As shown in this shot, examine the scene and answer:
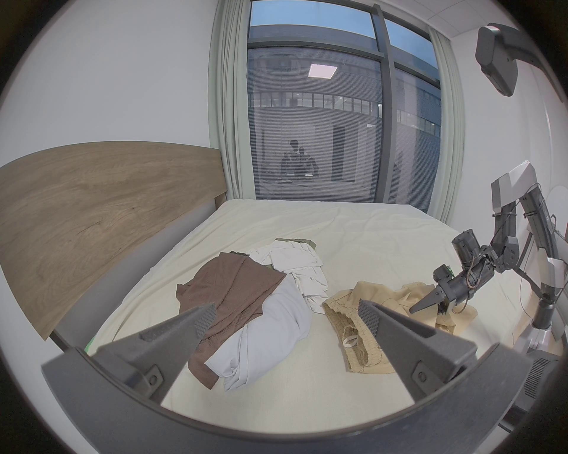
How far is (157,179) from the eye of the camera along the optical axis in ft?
1.758

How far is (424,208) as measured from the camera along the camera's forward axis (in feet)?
4.967

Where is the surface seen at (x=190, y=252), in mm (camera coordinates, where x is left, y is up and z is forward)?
(399, -102, 581)

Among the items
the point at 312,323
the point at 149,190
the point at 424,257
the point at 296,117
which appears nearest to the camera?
the point at 312,323

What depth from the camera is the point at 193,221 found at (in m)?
0.879

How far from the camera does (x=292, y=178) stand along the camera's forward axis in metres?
1.502

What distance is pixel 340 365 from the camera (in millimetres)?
242

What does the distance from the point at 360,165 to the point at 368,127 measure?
41.0 centimetres

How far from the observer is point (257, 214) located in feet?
3.328

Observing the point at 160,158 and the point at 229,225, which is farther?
the point at 229,225

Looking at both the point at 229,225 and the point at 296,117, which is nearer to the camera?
the point at 229,225

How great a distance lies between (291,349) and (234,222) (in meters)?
0.749

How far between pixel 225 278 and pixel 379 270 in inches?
20.89

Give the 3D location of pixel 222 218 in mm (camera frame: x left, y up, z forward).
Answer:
(404, 65, 945)

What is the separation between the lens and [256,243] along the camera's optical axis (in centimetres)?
67.4

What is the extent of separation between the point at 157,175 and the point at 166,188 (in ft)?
0.249

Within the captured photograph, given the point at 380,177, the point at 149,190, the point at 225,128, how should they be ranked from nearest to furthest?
the point at 149,190, the point at 225,128, the point at 380,177

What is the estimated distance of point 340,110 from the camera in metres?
1.200

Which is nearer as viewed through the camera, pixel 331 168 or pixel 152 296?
pixel 152 296

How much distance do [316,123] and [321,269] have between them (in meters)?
1.359

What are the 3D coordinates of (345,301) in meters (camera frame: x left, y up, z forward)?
(-0.158, -0.192, 0.368)

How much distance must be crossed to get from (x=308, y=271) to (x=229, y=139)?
1213 mm

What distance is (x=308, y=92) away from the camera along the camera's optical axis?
1.136m
